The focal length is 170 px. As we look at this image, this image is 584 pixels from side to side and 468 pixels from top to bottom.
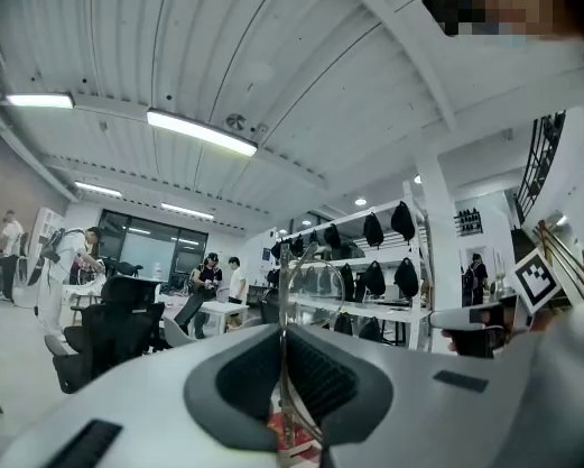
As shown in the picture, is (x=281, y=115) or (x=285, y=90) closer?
(x=285, y=90)

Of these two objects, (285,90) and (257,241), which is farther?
(257,241)

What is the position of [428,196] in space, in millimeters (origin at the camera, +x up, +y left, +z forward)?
(370, -1330, 1405)

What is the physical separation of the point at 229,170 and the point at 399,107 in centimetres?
249.4

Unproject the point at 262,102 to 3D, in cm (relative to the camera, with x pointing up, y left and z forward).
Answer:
(136.4, 27.9, 149.8)

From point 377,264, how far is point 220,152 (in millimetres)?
2431

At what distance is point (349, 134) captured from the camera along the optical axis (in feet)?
6.009

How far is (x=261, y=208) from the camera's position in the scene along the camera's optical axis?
399.8 centimetres

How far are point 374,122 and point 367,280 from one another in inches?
65.86

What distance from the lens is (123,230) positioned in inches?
124.50

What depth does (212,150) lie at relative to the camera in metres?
2.182

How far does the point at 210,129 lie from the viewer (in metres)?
1.405

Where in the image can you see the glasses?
(313, 286)

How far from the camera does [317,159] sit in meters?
2.325

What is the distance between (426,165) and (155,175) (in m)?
4.243

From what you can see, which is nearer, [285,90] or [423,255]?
[423,255]

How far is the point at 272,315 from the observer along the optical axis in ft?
5.158

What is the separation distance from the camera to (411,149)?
5.491 feet
